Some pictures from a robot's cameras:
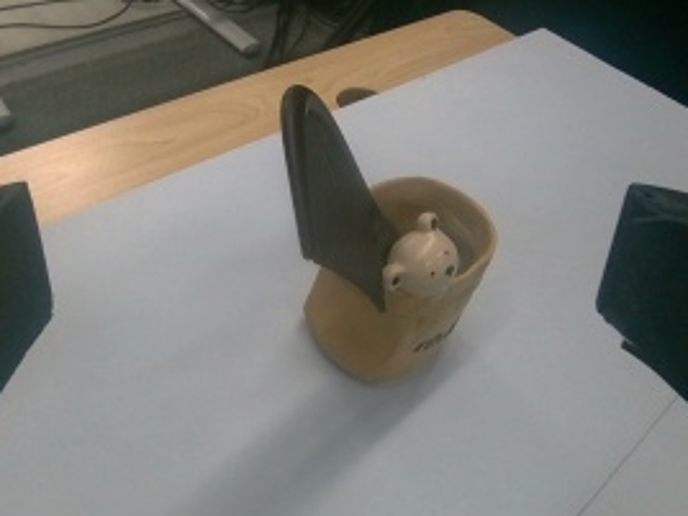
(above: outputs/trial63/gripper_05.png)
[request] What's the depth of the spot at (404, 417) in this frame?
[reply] That's 28.6 cm.
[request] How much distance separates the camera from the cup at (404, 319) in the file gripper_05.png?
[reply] 25.3 cm, roughly.
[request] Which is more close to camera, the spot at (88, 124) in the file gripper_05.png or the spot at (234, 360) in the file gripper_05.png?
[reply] Pretty sure it's the spot at (234, 360) in the file gripper_05.png.
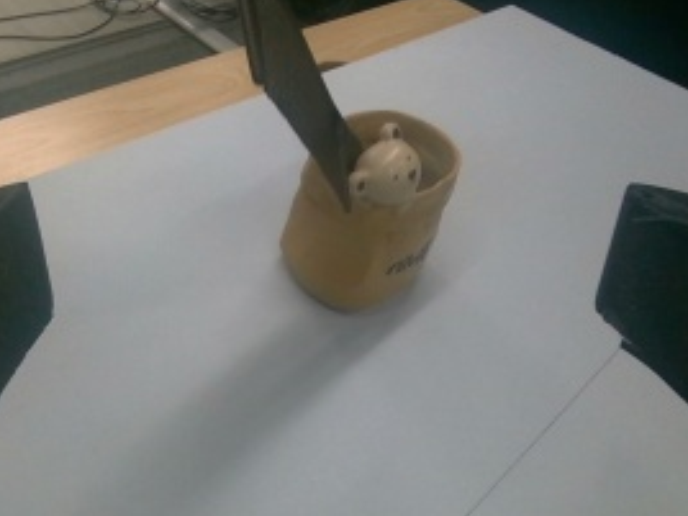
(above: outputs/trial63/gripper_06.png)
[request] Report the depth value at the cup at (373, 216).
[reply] I'd say 25.1 cm.
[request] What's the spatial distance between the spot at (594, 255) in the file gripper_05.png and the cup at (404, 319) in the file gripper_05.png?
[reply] I get 20.1 cm.
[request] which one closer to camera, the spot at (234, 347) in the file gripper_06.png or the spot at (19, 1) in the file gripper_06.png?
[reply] The closer one is the spot at (234, 347) in the file gripper_06.png.
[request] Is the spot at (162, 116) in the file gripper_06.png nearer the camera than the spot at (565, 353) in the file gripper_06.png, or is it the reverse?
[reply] The spot at (565, 353) in the file gripper_06.png, I think.
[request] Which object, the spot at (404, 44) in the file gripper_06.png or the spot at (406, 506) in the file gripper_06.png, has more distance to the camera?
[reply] The spot at (404, 44) in the file gripper_06.png, I'd say.
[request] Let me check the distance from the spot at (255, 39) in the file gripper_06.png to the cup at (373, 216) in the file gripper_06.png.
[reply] 13.0 cm
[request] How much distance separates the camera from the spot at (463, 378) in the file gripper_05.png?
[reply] Estimated at 30.8 cm.
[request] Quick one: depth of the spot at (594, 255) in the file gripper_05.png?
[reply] 39.3 cm, roughly.
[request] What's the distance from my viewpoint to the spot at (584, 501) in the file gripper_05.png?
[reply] It's 27.6 cm away.
